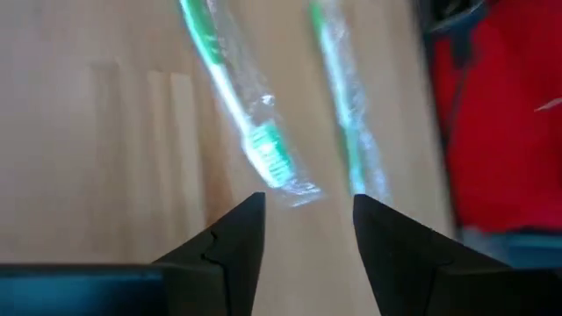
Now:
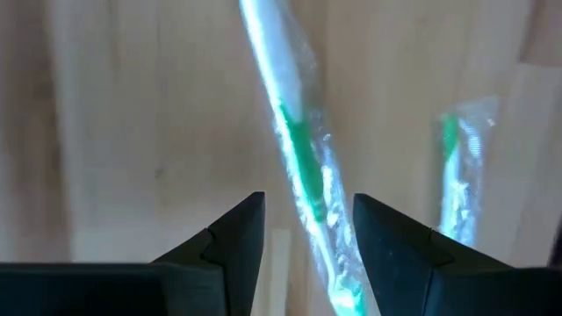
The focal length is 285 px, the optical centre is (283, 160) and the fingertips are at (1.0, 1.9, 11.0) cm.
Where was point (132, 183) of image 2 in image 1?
out of view
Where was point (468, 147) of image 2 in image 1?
[334, 26]
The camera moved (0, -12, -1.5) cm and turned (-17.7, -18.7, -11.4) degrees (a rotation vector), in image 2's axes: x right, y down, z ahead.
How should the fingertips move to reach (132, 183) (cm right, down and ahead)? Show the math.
In image 1: out of view, so can't triangulate
Depth by eye ≈ 10.3 cm
Right of the camera = (x − centre x) × depth ÷ focal length = (132 − 283) × 10.3 ÷ 285 = -5.5 cm
Down from the camera = (y − centre y) × depth ÷ focal length = (183 − 160) × 10.3 ÷ 285 = 0.8 cm
From the fingertips = (right, down, depth) − fingertips = (-5.5, 0.8, 10.3) − (1.0, 1.9, 11.0) = (-6.5, -1.1, -0.7) cm
Between the fingers? no
